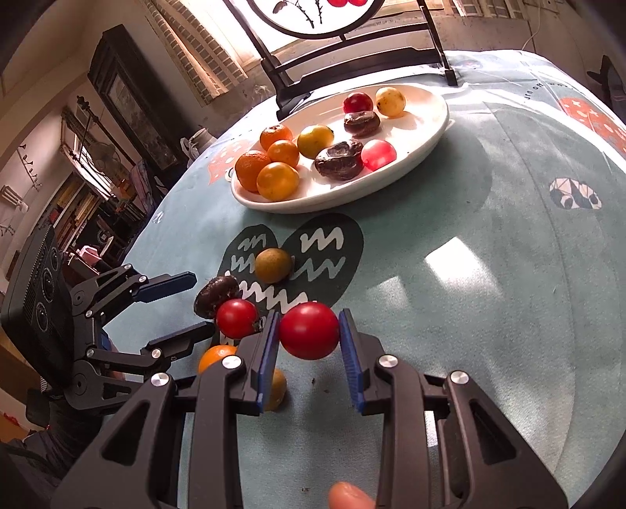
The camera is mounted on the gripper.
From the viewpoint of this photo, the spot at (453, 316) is 11cm away.
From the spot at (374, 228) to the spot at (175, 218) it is 35cm.
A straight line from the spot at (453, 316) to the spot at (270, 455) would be 13cm long.
